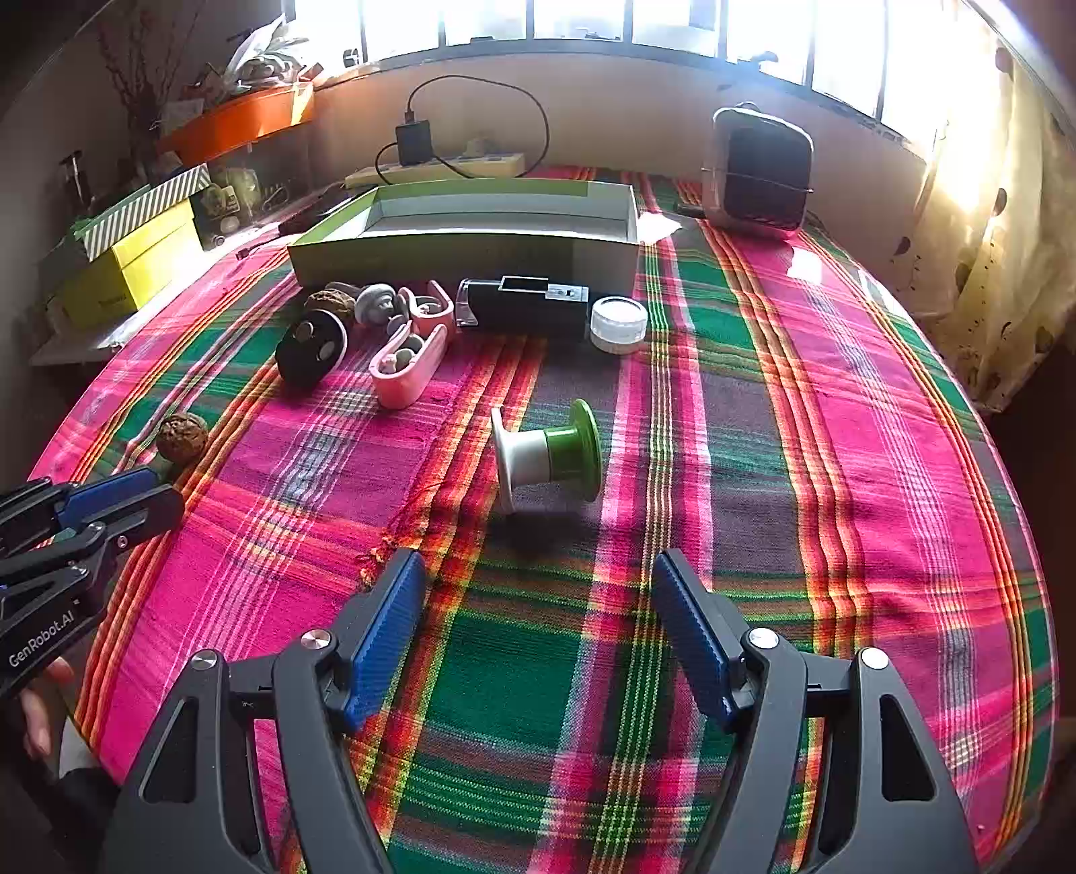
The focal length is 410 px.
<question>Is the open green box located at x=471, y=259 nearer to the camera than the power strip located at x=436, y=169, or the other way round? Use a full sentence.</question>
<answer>Looking at the power strip located at x=436, y=169 and the open green box located at x=471, y=259, what sits nearer the lens is the open green box.</answer>
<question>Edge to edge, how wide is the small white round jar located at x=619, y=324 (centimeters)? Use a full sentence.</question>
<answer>The width across the small white round jar located at x=619, y=324 works out to 2.8 cm.</answer>
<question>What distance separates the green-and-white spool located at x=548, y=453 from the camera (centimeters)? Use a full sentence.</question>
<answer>From the viewpoint of this photo, the green-and-white spool located at x=548, y=453 is 12.2 cm away.</answer>
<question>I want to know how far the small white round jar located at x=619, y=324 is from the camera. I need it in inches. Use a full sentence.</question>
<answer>The small white round jar located at x=619, y=324 is at a depth of 7.2 in.</answer>
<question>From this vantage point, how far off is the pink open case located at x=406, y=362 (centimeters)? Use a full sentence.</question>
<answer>From the lens, the pink open case located at x=406, y=362 is about 17.4 cm away.</answer>
